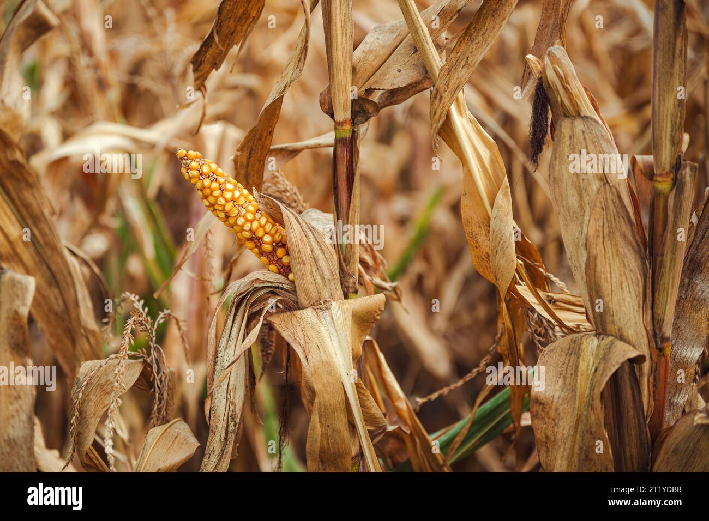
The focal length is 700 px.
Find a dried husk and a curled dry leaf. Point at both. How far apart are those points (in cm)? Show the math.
Dried husk: pixel (576, 403), depth ≈ 60.8 cm
Curled dry leaf: pixel (234, 361), depth ≈ 60.0 cm
Difference in the image plane ≈ 29.7 cm
Depth difference = 60.8 - 60.0 = 0.8 cm
Distance = √(difference in the image plane² + depth difference²) = √(29.7² + 0.8²) = 29.7 cm
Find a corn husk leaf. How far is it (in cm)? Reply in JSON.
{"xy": [619, 280], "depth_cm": 60.9}
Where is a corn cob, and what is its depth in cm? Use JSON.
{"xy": [236, 210], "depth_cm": 61.3}
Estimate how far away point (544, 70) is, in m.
0.626
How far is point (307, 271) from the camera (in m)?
0.634
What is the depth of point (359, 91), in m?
0.645
